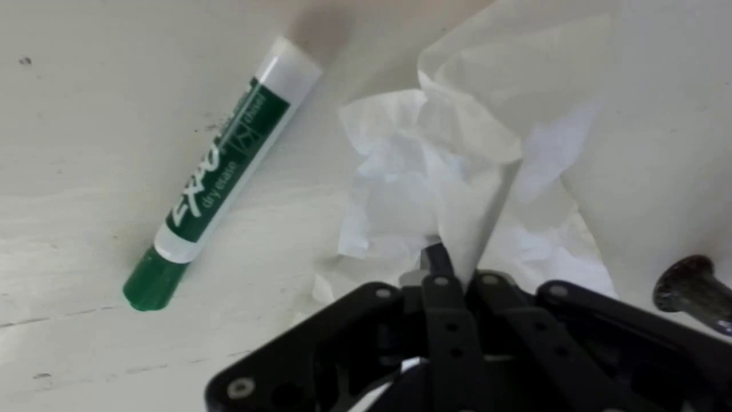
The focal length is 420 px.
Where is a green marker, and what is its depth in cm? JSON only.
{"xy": [288, 73], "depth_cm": 14.4}
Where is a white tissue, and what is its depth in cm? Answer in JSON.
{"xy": [494, 121], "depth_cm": 14.3}
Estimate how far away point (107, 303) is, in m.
0.178
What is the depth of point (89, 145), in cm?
15.0
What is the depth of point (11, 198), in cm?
15.2
